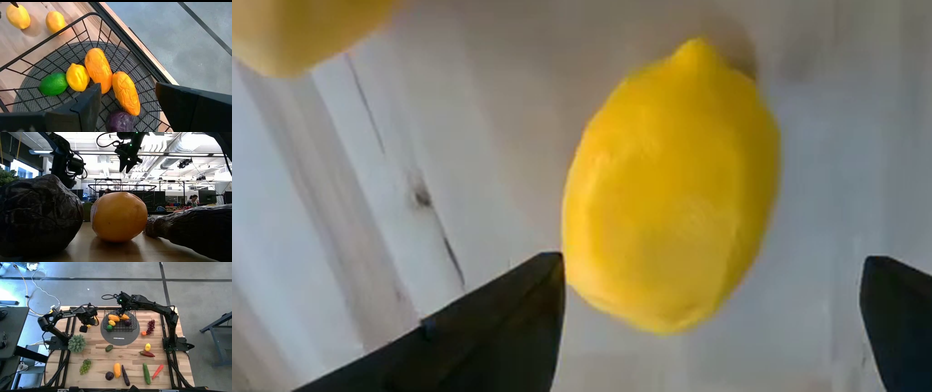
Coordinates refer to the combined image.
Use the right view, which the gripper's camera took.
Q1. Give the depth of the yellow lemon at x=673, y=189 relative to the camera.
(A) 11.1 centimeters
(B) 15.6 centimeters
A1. (A)

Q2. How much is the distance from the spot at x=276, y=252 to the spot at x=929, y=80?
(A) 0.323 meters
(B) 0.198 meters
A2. (B)

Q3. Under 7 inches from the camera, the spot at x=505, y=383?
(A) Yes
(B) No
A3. (A)

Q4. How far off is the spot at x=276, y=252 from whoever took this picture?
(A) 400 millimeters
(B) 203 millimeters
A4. (B)

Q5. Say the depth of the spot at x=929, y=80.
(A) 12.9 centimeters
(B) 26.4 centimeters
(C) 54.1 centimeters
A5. (A)

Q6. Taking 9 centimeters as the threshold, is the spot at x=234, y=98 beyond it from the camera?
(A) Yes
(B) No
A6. (A)

